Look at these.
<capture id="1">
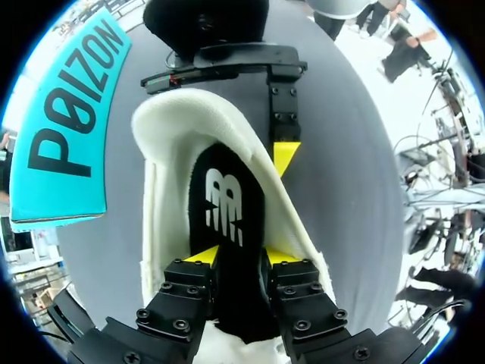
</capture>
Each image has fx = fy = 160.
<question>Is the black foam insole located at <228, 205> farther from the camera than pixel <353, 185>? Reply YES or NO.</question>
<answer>NO</answer>
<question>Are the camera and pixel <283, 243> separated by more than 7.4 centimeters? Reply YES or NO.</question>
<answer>YES</answer>
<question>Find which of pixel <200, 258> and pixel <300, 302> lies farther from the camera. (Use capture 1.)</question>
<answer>pixel <200, 258></answer>
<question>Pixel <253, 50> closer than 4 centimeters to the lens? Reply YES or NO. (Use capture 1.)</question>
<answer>NO</answer>
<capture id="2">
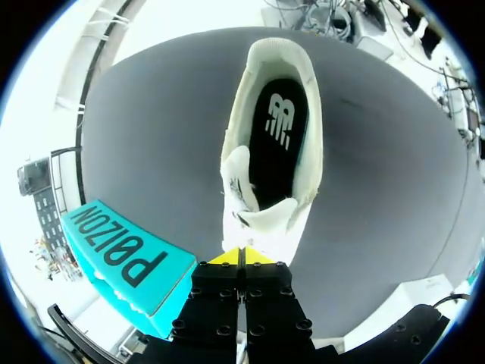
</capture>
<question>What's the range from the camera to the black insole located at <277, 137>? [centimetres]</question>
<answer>16</answer>
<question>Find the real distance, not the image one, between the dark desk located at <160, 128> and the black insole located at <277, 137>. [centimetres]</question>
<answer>20</answer>
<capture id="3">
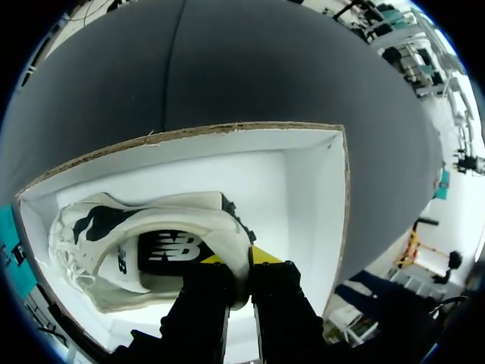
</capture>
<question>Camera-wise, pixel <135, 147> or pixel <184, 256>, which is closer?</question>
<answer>pixel <135, 147></answer>
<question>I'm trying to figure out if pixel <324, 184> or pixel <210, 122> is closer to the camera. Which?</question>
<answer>pixel <324, 184></answer>
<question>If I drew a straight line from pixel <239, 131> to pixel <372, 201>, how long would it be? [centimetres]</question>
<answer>34</answer>
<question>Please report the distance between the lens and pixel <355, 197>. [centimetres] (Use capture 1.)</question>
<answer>15</answer>
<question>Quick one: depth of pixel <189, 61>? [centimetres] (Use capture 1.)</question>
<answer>9</answer>
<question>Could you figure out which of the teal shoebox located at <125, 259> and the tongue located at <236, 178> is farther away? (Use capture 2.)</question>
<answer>teal shoebox</answer>
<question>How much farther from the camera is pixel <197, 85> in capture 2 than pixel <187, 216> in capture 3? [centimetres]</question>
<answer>11</answer>
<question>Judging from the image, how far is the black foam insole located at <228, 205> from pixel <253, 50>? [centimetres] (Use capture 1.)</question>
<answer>12</answer>
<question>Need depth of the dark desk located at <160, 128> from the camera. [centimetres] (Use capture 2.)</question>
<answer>24</answer>
